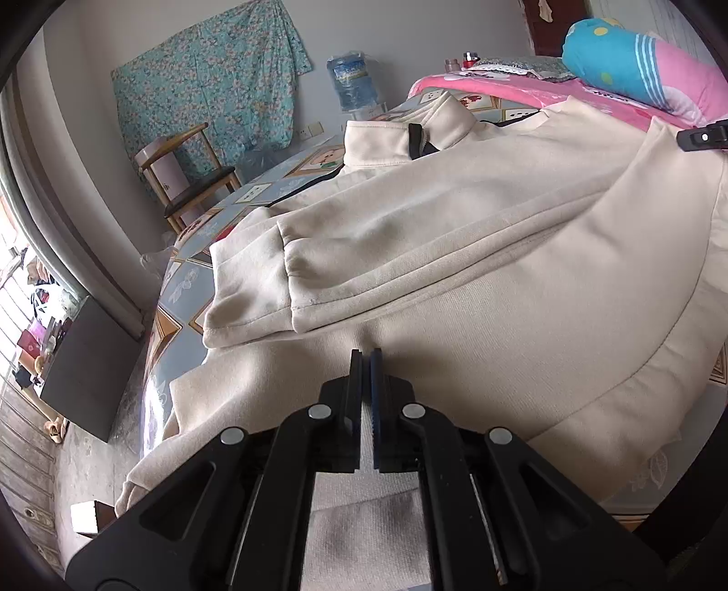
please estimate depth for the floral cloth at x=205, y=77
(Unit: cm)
116.7 centimetres
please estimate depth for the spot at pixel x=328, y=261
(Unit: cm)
18.4 centimetres
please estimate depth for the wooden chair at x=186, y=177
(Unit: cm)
148.8 centimetres
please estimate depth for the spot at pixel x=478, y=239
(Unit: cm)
15.2 centimetres
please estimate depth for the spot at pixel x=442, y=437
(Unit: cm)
6.5 centimetres
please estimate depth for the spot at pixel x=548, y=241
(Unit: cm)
14.3 centimetres
